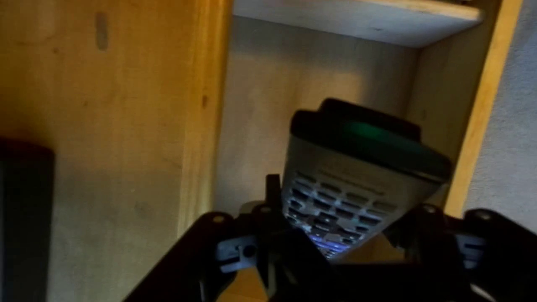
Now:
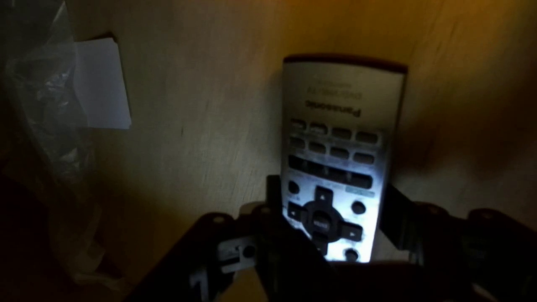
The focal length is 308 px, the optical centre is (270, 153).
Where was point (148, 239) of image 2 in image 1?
hidden
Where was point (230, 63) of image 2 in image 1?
[242, 122]
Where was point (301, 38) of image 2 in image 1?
[279, 109]
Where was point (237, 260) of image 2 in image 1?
on the gripper
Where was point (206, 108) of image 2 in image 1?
[228, 147]
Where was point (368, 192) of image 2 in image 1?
moved
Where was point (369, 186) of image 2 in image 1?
moved
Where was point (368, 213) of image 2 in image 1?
moved
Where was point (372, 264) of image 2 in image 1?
on the gripper
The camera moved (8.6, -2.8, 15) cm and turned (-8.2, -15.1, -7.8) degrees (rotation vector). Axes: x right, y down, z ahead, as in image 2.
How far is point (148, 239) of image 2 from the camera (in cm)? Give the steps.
Match in image 1: hidden, so can't triangulate
Estimated depth ≈ 24.2 cm
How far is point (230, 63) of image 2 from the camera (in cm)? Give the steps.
Match in image 1: (242, 122)
Lens distortion: small
Without the rotation = (242, 122) rotated by (8.2, 15.1, 7.8) degrees = (332, 78)
Shift in x = 332 - 230 = 102 px
Pixels from centre = 332 - 270 = 62 px
Depth = (focal length * move right - pixels from centre * move ahead) / shift = (308 * 8.6 - 62 * 15) / 102 = (2648.8 - 930) / 102 = 1718.8 / 102 = 16.9 cm
